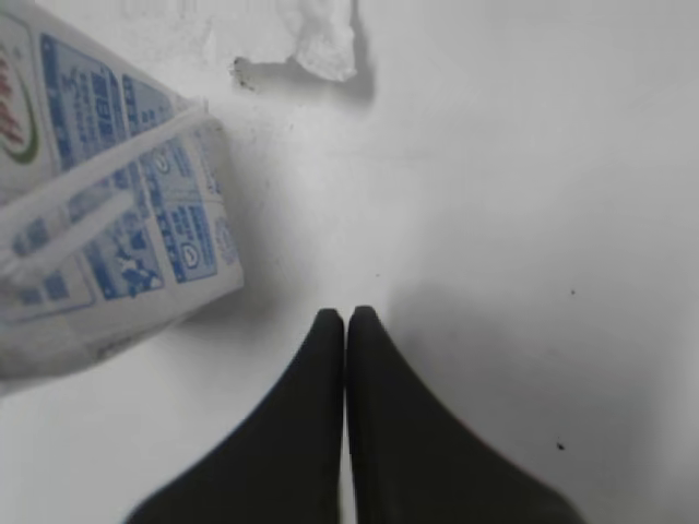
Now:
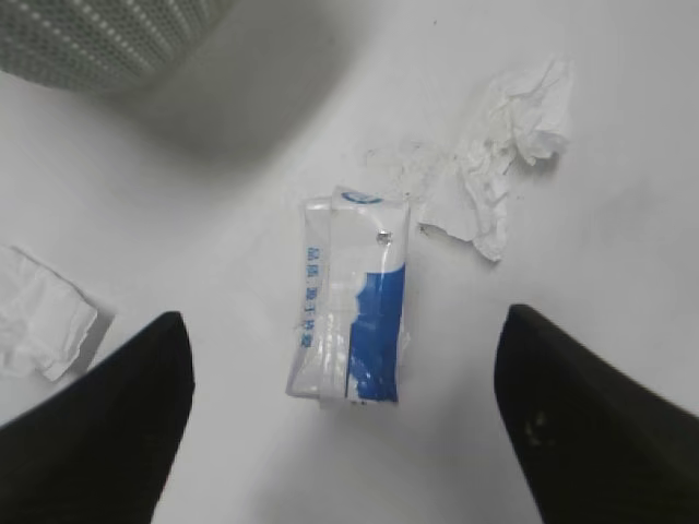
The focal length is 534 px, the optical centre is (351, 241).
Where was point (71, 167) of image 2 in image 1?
out of view
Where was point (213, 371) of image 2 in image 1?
[18, 395]
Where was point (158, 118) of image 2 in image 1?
out of view
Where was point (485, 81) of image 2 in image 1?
out of view
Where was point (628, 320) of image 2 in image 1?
[609, 107]
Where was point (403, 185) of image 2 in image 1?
[192, 25]
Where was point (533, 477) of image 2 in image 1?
on the gripper
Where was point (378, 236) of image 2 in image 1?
out of view
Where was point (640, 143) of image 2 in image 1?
out of view
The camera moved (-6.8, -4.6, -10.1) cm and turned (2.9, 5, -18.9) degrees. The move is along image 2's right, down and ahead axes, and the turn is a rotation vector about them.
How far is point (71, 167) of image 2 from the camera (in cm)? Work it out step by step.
Match in image 1: out of view, so can't triangulate
Depth: about 27.3 cm
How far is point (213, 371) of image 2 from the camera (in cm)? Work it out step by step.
Match in image 1: (18, 395)
Lens distortion: small
Without the rotation = (18, 395) rotated by (-2.9, -5, 18.9) degrees = (-94, 301)
Disparity in x = -94 - 213 = -307 px
Pixels from centre = -94 - 351 = -445 px
Depth = (focal length * move right - pixels from centre * move ahead) / disparity = (534 * (-6.8) - (-445) * (-10.1)) / (-307) = (-3631.2 - 4494.5) / (-307) = -8125.7 / (-307) = 26.5 cm
